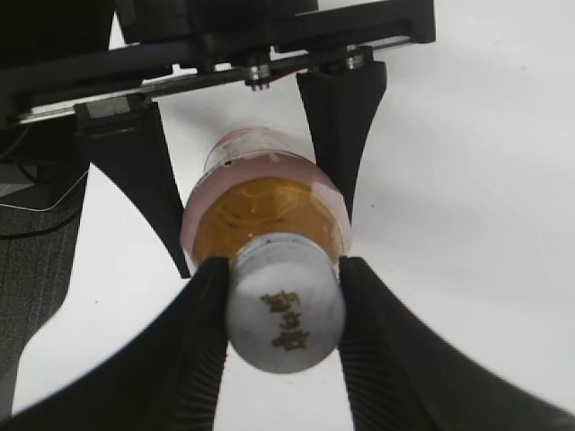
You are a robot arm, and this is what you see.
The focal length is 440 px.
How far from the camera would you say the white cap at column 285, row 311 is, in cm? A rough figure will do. 10
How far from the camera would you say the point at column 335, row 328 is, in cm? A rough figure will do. 10
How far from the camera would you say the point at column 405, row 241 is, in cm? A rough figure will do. 33
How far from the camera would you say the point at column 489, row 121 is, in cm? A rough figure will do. 32
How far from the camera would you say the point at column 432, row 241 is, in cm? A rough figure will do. 34
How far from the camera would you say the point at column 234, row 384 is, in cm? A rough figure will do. 34
